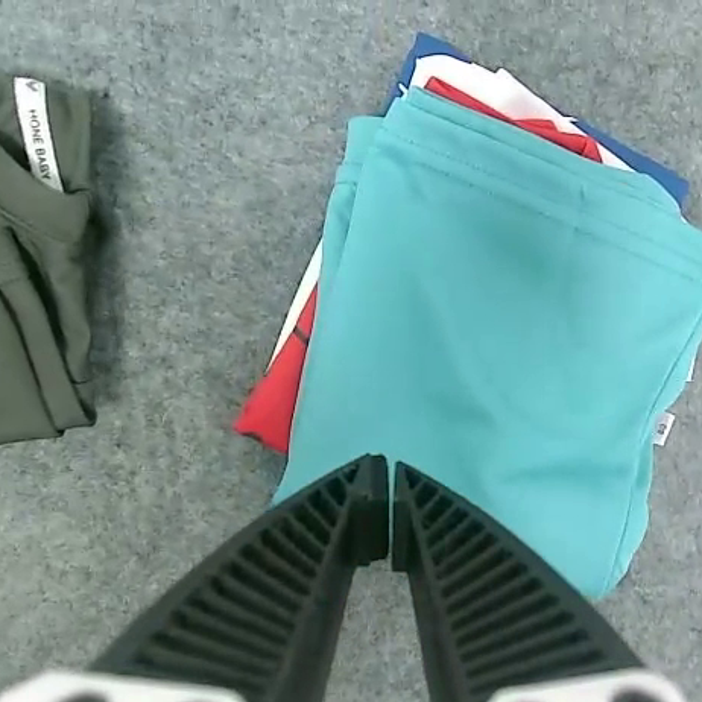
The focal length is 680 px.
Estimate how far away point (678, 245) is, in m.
0.261
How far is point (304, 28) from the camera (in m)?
0.303
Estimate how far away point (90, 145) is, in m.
0.278
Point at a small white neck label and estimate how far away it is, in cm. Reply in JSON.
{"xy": [40, 128], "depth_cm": 27.3}
